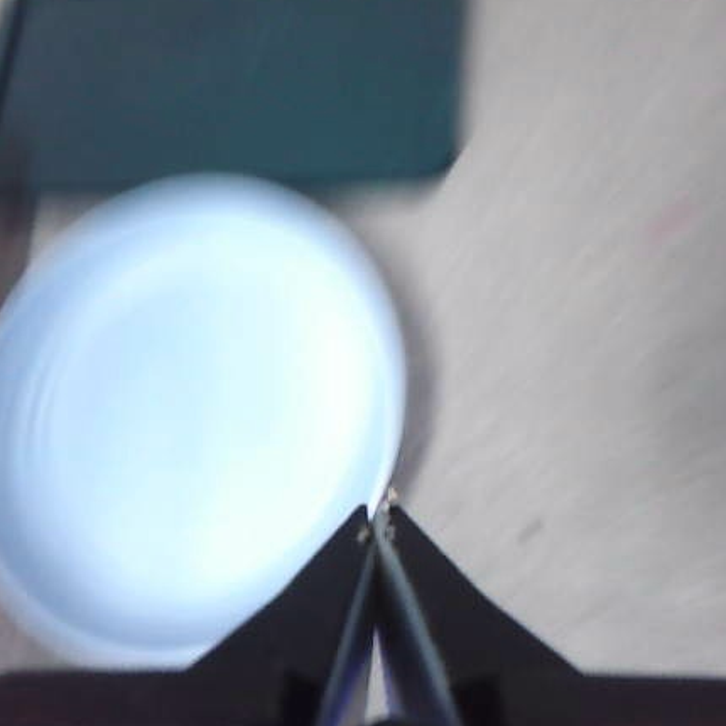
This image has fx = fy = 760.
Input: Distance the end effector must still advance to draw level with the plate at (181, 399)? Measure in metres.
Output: Estimated 0.207 metres.
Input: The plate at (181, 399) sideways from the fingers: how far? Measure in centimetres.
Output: My estimate is 8.8 centimetres left.
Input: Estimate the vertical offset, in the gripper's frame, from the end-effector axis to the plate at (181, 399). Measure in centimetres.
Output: Move 5.9 centimetres down.
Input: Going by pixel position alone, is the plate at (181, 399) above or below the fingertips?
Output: The plate at (181, 399) appears above the fingertips in the photo.
